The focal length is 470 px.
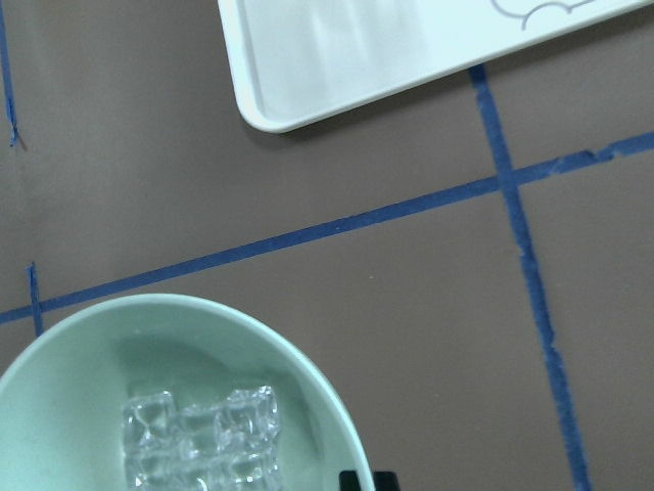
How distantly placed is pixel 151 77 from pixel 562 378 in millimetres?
376

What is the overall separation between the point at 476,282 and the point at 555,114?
0.114 meters

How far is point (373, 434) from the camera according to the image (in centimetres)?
31.7

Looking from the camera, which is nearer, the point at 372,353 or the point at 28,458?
the point at 28,458

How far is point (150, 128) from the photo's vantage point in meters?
0.389

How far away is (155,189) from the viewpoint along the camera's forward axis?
38.4cm

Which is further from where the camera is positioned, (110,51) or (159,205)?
(110,51)

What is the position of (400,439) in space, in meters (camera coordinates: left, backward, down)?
(-0.047, -0.311, 0.128)

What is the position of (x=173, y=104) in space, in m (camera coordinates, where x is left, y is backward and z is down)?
(0.126, -0.383, -0.113)

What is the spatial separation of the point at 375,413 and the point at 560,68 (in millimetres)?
250

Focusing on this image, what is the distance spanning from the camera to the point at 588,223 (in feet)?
0.924

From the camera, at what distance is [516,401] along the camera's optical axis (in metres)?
0.289

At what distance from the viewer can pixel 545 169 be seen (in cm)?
29.1

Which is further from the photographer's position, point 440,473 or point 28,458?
point 440,473

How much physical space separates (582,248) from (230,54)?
0.277 meters

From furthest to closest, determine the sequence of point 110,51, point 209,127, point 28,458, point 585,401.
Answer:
point 110,51, point 209,127, point 585,401, point 28,458

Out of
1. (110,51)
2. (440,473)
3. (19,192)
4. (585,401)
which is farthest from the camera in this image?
(19,192)

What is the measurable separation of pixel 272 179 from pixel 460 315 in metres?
0.164

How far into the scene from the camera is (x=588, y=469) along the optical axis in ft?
0.901

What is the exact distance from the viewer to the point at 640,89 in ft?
0.906

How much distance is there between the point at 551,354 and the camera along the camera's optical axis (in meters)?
0.284

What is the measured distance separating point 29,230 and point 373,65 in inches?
13.27

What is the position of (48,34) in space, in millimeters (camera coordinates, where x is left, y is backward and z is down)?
(257, -432, -193)
